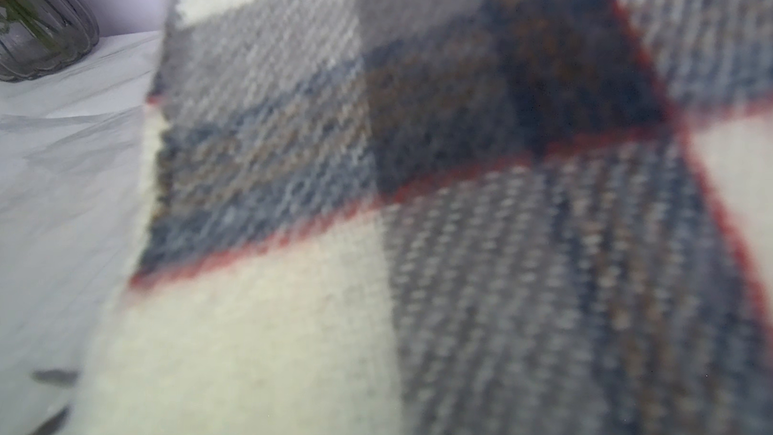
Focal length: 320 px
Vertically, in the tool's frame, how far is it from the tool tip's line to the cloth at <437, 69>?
up 78 millimetres
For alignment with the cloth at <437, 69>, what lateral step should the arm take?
right 8 millimetres
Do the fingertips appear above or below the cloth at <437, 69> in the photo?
below
